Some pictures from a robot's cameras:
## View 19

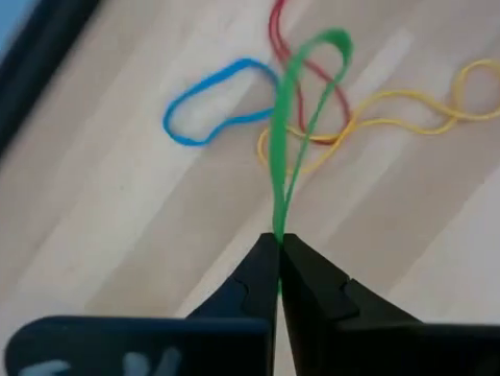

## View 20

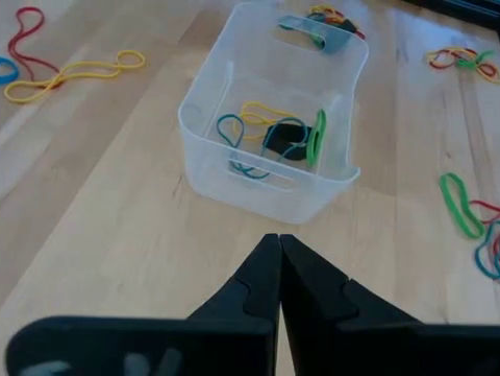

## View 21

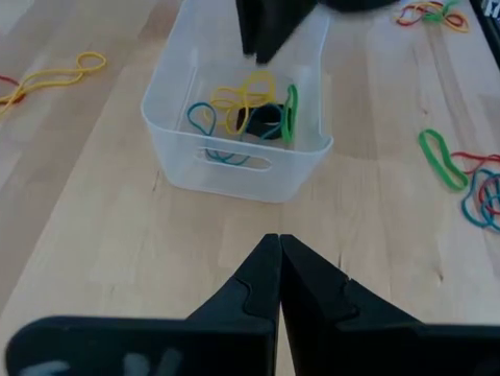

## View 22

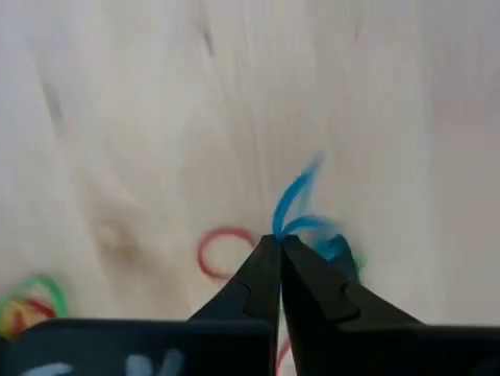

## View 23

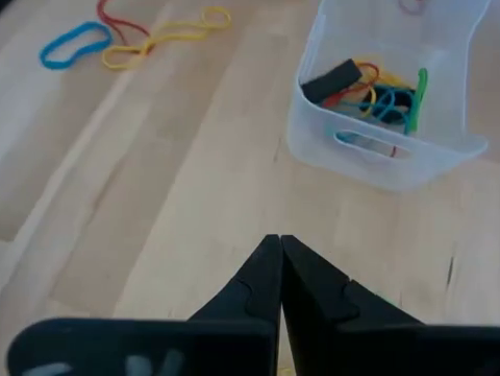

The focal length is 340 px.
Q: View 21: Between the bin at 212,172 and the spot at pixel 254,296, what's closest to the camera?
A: the spot at pixel 254,296
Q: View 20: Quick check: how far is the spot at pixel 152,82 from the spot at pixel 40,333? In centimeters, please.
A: approximately 36.6 centimeters
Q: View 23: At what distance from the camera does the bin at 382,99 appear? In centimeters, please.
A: approximately 31.2 centimeters
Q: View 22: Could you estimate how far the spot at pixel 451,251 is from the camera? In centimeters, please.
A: approximately 18.0 centimeters
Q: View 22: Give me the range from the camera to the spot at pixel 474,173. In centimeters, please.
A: approximately 17.1 centimeters
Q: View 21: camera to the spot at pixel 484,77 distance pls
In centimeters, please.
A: approximately 45.0 centimeters
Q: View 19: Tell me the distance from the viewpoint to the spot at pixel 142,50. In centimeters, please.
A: approximately 19.9 centimeters
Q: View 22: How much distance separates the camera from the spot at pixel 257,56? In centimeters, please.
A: approximately 16.4 centimeters
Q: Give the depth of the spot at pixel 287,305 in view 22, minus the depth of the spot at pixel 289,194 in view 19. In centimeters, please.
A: -10.9 centimeters
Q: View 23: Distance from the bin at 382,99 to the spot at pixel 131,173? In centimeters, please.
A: approximately 23.3 centimeters
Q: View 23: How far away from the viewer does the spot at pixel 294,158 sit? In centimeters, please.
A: approximately 30.4 centimeters
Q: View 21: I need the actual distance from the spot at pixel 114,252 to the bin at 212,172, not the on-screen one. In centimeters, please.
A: approximately 9.9 centimeters
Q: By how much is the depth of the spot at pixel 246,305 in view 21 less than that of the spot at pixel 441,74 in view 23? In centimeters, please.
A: 30.9 centimeters
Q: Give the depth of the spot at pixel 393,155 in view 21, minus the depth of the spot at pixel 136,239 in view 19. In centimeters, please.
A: 14.5 centimeters
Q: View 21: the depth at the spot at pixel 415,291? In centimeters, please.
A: approximately 27.3 centimeters
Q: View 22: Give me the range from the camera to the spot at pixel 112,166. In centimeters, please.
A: approximately 18.0 centimeters
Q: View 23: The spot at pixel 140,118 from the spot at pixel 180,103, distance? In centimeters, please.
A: approximately 4.0 centimeters
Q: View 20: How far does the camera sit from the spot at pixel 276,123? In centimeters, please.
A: approximately 34.2 centimeters
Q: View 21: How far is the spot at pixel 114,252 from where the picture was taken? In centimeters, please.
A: approximately 25.6 centimeters
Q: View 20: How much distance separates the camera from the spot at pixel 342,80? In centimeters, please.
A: approximately 37.3 centimeters
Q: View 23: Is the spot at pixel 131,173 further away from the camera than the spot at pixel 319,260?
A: yes
